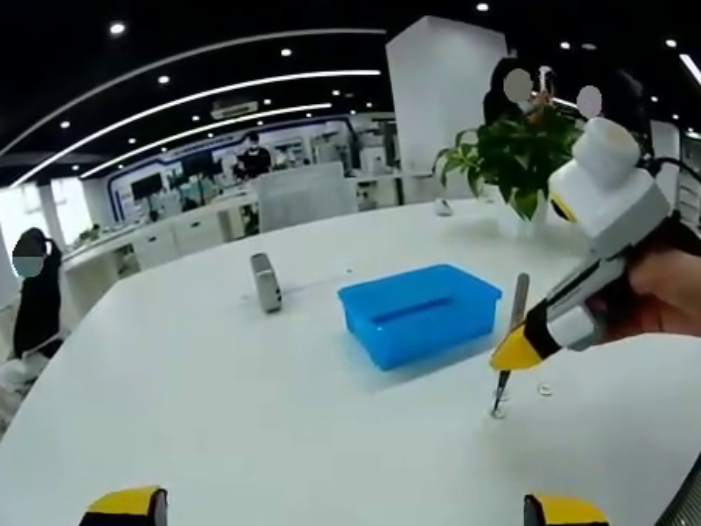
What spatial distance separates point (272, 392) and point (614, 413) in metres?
0.349

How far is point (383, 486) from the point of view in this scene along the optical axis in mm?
196

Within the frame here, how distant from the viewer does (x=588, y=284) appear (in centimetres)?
17.1

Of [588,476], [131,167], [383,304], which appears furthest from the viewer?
[131,167]

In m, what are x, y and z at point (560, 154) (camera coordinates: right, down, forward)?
(0.449, -0.264, 0.590)

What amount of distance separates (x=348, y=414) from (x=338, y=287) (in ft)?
0.985

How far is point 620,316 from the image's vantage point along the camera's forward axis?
0.169 m

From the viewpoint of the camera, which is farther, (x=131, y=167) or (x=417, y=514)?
(x=131, y=167)

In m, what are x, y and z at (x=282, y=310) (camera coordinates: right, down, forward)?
(-0.107, 0.073, 0.503)

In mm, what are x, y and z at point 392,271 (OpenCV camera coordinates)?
(76, 15, 596)

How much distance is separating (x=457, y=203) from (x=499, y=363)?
107.8 centimetres

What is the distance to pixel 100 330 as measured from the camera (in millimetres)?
559

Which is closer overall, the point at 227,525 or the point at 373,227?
the point at 227,525

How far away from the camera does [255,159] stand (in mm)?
4803

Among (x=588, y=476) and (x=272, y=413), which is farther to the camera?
(x=272, y=413)

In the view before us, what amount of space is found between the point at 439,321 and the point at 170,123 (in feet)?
19.291

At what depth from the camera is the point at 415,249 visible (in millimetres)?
704

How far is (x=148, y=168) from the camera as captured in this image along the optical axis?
4923 millimetres

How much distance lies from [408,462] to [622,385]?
0.814ft

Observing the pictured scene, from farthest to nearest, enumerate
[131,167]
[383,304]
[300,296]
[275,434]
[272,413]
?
[131,167] > [300,296] > [383,304] > [272,413] > [275,434]

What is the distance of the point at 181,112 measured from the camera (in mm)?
4439

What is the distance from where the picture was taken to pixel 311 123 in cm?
528.8

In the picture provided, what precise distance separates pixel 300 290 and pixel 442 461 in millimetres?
405
